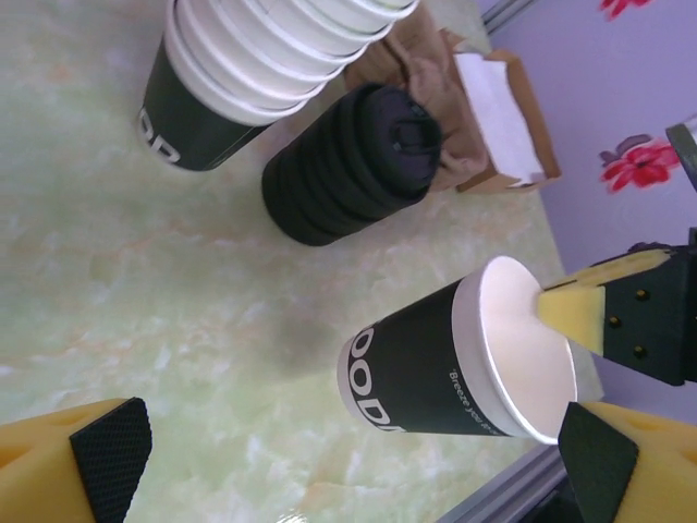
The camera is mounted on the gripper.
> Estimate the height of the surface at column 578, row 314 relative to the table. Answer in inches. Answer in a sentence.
It's 7.7 inches up.
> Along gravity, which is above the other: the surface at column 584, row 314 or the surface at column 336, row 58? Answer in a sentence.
The surface at column 584, row 314 is higher.
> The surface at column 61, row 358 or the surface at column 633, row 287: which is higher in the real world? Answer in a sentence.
It's the surface at column 633, row 287.
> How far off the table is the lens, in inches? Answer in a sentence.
It's 11.2 inches up.
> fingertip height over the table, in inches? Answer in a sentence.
The drop is 8.1 inches.
